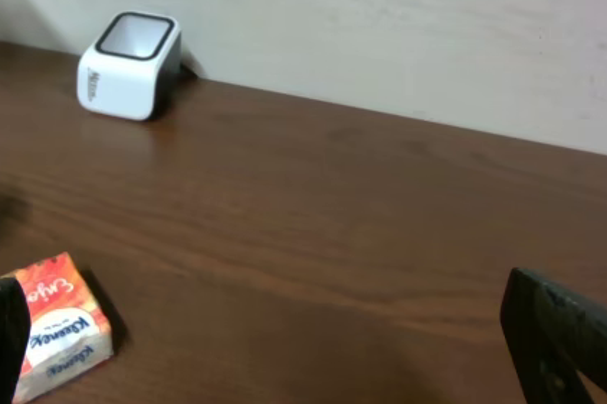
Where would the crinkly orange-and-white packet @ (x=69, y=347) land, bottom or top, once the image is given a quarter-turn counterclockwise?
Bottom
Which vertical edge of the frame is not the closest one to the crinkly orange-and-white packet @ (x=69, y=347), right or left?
Right
